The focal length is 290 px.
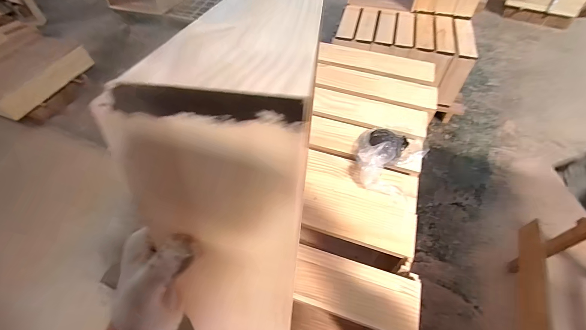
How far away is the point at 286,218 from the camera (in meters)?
0.20

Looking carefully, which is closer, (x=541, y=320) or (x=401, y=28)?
(x=541, y=320)

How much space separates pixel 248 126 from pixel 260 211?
0.231ft

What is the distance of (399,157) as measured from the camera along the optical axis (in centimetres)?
66.9

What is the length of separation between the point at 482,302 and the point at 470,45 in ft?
4.26

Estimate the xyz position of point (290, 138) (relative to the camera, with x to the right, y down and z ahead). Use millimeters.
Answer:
(-1, -14, 154)

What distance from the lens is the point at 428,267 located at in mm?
1361

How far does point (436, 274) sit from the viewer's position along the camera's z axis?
1.35 metres

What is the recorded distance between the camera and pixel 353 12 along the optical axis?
5.937ft

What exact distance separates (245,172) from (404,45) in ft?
5.66

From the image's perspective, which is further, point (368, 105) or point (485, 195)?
point (485, 195)

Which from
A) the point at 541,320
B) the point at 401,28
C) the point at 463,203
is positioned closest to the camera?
the point at 541,320

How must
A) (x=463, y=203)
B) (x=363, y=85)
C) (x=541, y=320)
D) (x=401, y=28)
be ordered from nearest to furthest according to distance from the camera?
(x=363, y=85), (x=541, y=320), (x=463, y=203), (x=401, y=28)

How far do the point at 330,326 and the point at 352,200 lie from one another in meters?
0.40

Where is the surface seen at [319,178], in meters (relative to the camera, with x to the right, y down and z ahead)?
(0.060, 0.031, 0.649)

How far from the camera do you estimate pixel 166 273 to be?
0.22m

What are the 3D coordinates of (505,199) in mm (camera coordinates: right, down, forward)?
(1146, 187, 1565)

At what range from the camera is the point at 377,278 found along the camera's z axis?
52.5 cm

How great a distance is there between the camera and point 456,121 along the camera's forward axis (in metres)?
1.86

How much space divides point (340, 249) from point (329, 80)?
50.0cm

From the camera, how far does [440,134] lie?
1.83 meters

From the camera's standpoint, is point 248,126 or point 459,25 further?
point 459,25

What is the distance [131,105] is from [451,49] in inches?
71.33
